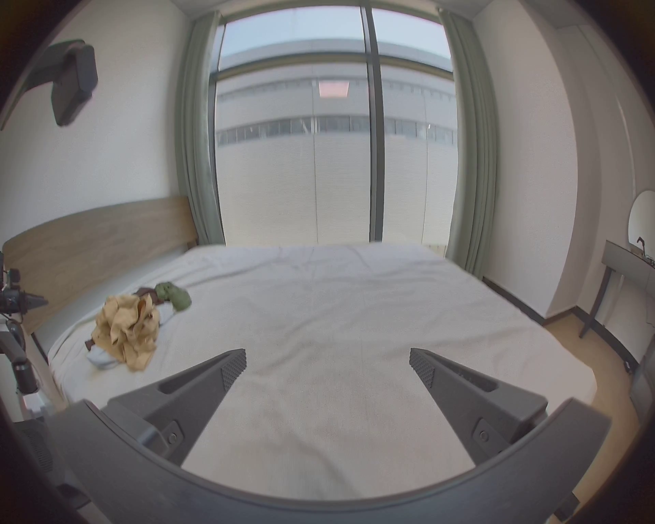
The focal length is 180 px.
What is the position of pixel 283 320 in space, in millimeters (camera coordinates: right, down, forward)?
(-135, 180, 528)

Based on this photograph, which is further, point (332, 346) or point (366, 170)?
point (366, 170)

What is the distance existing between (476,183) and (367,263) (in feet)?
3.997

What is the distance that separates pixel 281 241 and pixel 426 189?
1325mm

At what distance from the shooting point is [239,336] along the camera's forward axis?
45.7cm

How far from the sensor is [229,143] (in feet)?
4.065

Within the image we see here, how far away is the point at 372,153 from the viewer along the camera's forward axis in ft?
4.165

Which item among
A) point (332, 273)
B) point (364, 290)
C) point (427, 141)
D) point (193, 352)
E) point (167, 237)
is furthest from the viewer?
point (427, 141)

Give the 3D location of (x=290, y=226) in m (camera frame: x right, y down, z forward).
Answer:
(-0.316, -0.314, 1.479)

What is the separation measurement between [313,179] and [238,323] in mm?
1231

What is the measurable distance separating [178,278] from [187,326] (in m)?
0.491

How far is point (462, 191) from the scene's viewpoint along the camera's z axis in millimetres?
1151

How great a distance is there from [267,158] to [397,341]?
1537 mm

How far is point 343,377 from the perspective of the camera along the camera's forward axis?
33.9 cm

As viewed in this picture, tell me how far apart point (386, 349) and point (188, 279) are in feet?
3.159

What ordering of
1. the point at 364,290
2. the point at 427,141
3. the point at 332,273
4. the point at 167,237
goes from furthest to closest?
the point at 427,141
the point at 167,237
the point at 332,273
the point at 364,290

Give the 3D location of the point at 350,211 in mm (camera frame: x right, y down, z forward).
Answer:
(201, -432, 1460)

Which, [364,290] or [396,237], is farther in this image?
[396,237]

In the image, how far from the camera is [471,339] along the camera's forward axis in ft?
1.288

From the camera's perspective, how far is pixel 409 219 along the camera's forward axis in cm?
139.3

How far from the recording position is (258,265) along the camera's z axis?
0.952 meters

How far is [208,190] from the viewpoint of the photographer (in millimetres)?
1230

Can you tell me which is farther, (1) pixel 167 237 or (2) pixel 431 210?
(2) pixel 431 210
